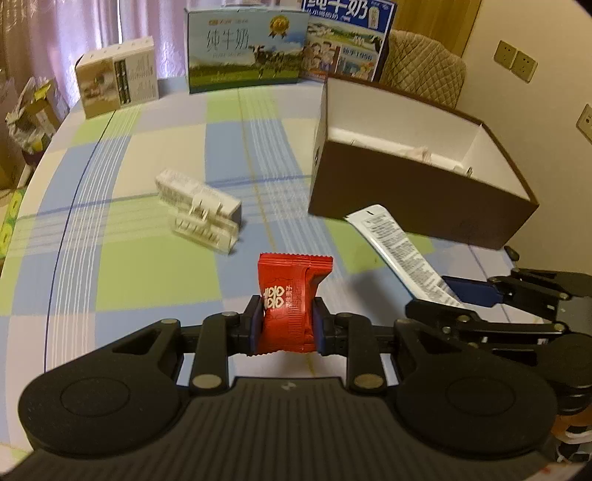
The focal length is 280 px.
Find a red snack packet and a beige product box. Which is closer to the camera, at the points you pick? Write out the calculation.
Red snack packet: pixel (291, 279), depth ~ 15.1 cm
Beige product box: pixel (115, 77), depth ~ 42.4 cm
Comparison: 15.1 < 42.4
Closer to the camera: red snack packet
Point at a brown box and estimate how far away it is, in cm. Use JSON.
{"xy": [471, 196], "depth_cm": 29.7}
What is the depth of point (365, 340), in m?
0.083
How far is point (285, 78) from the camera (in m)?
0.611
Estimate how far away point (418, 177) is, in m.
0.292
